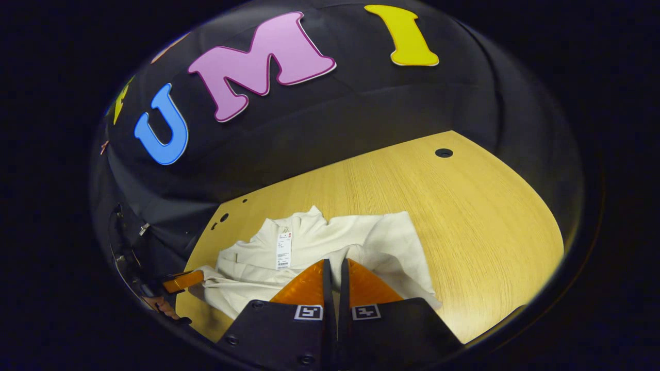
**Question:** Compare the depth of point 209,160 and the table located at 464,221; which is closer to the camera?
**Answer:** the table located at 464,221

**Question:** I need to know which is nearer the camera, point 381,140 or point 424,247.
**Answer:** Point 424,247 is nearer.

**Question:** Compare point 254,102 with the sweater located at 330,247: which one is closer to the camera?
**Answer:** I'd say the sweater located at 330,247.

**Question:** Which is further off, point 303,160 or point 387,230?
**Answer:** Point 303,160, it's more distant.

**Question:** Estimate the distance from the camera to point 228,264.
**Answer:** Point 228,264 sits about 13.3 inches away.

**Question:** Please compute the straight-line distance between the table located at 464,221 and point 209,160.
**Answer:** That's roughly 29.8 inches.

